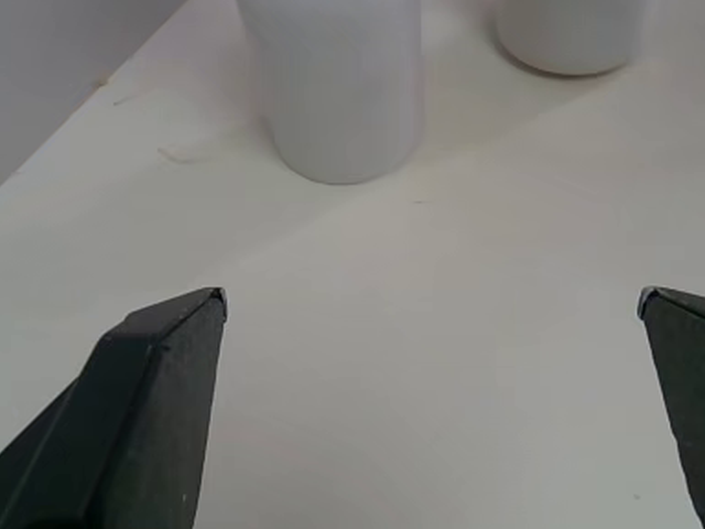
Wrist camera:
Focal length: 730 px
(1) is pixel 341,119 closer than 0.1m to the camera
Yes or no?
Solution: No
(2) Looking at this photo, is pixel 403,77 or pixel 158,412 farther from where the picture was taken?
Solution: pixel 403,77
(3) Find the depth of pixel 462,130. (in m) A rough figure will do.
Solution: 0.36
